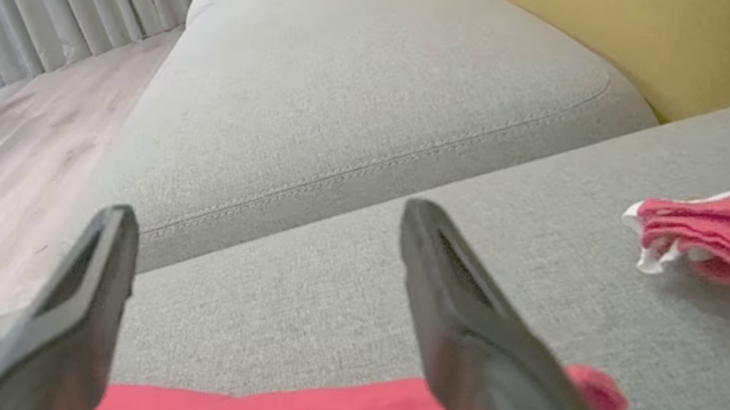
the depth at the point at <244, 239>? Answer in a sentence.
Along the camera's viewing axis, the point at <244, 239> is 55.5 cm out.
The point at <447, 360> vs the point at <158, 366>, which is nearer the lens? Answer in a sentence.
Comparing the point at <447, 360> with the point at <158, 366>, the nearer to the camera is the point at <447, 360>.
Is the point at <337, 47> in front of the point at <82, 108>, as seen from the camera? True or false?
true
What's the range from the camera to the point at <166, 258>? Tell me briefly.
The camera depth at the point at <166, 258> is 55.7 cm.
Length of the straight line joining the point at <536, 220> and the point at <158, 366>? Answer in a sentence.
The distance of the point at <536, 220> from the point at <158, 366> is about 19.8 cm.
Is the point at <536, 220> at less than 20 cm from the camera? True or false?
false
